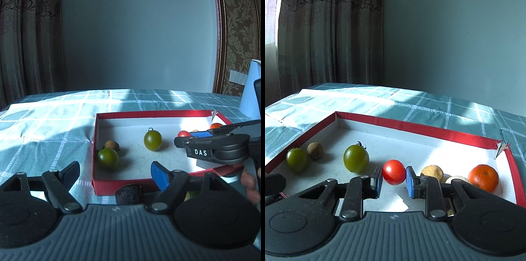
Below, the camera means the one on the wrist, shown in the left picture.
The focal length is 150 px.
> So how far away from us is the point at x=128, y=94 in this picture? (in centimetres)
55.1 cm
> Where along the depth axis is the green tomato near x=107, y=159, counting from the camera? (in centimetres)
20.6 cm
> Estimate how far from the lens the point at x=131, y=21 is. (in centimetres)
88.3 cm
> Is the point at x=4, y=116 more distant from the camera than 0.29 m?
Yes
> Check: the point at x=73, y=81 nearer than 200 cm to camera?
Yes
